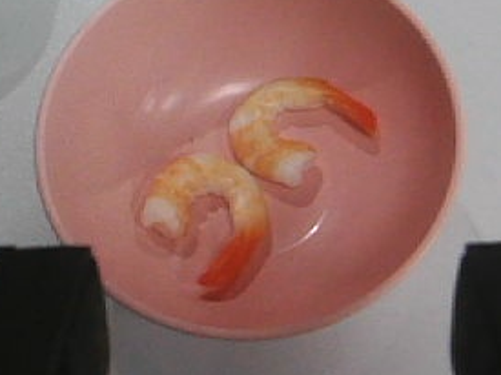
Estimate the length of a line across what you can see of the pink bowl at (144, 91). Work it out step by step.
Physical span ≈ 13.5 cm
Edges: (37, 144), (458, 144)
Apparent span = 458 - 37 = 421 px
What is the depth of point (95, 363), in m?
0.11
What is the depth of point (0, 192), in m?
0.34
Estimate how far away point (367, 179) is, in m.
0.33
